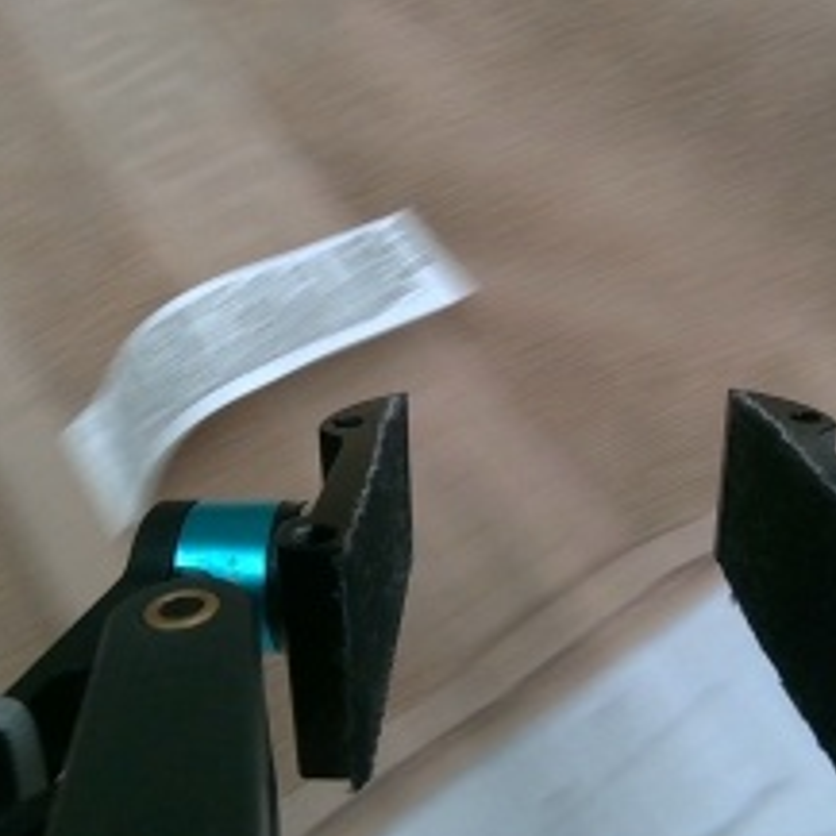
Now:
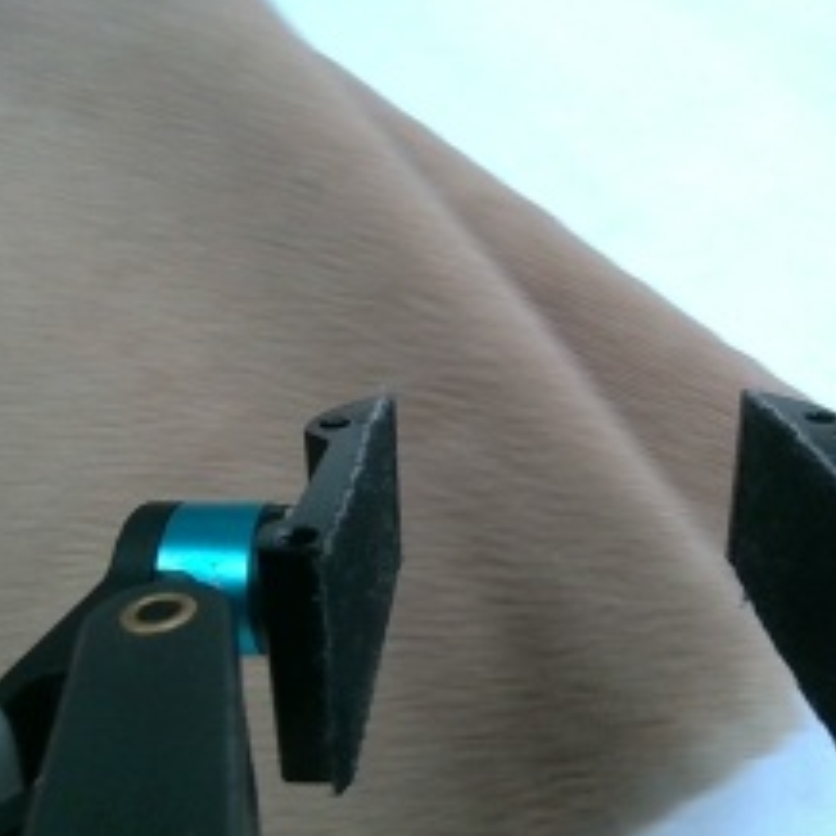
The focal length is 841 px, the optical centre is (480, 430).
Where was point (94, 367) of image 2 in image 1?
[205, 259]
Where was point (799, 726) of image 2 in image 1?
out of view
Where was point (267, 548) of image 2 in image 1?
on the gripper
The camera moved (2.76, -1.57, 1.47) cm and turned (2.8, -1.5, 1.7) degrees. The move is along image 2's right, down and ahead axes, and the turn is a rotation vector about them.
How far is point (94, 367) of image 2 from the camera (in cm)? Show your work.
In image 1: (205, 259)
Lens distortion: small
With the camera's turn undone = (205, 259) rotated by (-2.8, 1.5, -1.7) degrees = (227, 310)
Disparity in x = 227 - 94 = 133 px
Pixels from centre = 227 - 480 = -253 px
Depth = (focal length * move right - pixels from centre * move ahead) / disparity = (841 * 2.76 - (-253) * 1.47) / 133 = (2321.16 - (-371.91)) / 133 = 2693.07 / 133 = 20.2 cm
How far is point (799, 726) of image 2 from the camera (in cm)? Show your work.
In image 1: out of view, so can't triangulate
Depth: about 15.3 cm
